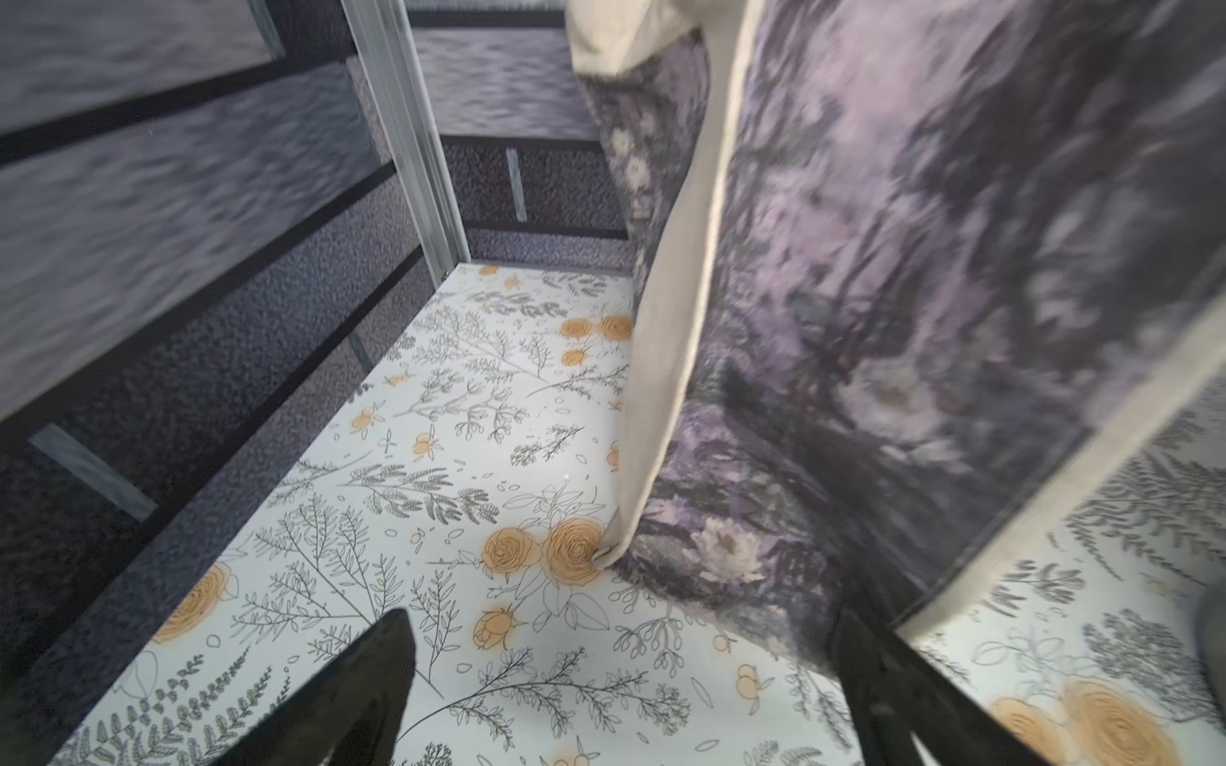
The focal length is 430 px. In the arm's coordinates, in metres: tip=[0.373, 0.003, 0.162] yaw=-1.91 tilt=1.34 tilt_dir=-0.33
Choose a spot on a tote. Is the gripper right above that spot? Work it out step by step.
Tote: pixel (896, 297)
Spot straight below the gripper: below the picture
Gap right in the picture ≈ 0.089 m
Gap up in the picture ≈ 0.081 m
Picture right, in the arm's axes = (cos(yaw), sin(yaw)) = (cos(-1.91), sin(-1.91)) = (-0.333, -0.943)
Picture up, in the arm's axes = (-sin(yaw), cos(yaw)) = (0.943, -0.333)
Move = gap right × picture right + gap up × picture up = 0.089 × (-0.333, -0.943) + 0.081 × (0.943, -0.333) = (0.047, -0.111) m
Goal = tip + move = (0.373, 0.003) + (0.047, -0.111) = (0.420, -0.108) m
Distance to move = √(0.047² + (-0.111)²) = 0.121 m
Lined up (within 0.02 m)? 0.121 ≥ 0.02, so no
